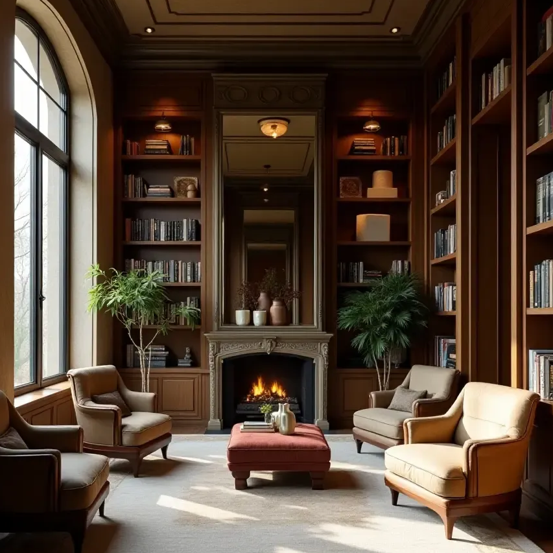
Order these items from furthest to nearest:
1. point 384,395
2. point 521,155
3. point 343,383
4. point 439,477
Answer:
point 343,383
point 384,395
point 521,155
point 439,477

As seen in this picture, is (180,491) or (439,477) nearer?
(439,477)

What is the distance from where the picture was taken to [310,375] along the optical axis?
725cm

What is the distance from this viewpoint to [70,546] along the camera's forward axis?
140 inches

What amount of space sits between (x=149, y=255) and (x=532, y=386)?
191 inches

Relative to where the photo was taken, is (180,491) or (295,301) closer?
(180,491)

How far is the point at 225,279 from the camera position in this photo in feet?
24.1

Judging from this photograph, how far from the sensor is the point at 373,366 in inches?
287

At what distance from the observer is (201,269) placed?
7403 millimetres

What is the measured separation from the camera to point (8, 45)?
4309 mm

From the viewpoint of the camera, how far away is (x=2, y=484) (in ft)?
11.1

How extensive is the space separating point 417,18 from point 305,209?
242 cm

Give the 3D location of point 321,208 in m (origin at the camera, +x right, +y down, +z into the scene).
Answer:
(0.54, -0.81, 7.33)

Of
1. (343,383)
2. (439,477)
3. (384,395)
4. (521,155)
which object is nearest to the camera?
(439,477)

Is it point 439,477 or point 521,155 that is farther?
point 521,155

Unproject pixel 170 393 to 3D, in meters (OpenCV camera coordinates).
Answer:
(-1.28, 1.41, 7.33)

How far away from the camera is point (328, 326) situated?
24.3 feet

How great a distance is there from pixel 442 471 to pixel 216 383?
383cm

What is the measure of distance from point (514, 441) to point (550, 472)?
0.50 metres

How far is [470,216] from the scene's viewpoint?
18.7 ft

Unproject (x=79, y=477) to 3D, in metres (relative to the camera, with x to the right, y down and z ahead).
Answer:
(-1.14, 1.17, 3.52)

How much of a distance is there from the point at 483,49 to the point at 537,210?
6.24 ft

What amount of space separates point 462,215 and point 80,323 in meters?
4.13
